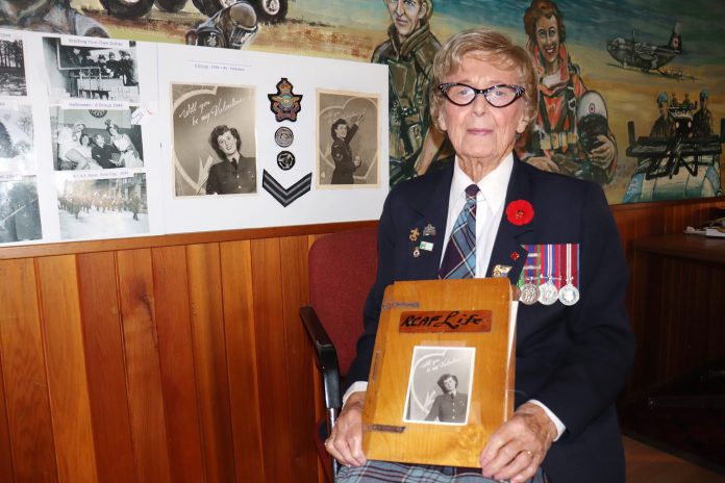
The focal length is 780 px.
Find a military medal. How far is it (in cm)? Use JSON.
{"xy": [569, 287], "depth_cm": 124.6}
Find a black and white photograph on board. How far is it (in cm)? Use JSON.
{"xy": [214, 140], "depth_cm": 168.5}
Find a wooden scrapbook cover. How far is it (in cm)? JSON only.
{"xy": [438, 365], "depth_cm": 113.5}
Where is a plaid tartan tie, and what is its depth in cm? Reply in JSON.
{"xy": [461, 242], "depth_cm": 132.2}
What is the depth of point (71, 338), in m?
1.578
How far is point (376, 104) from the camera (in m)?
1.899
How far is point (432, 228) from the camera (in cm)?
136.4
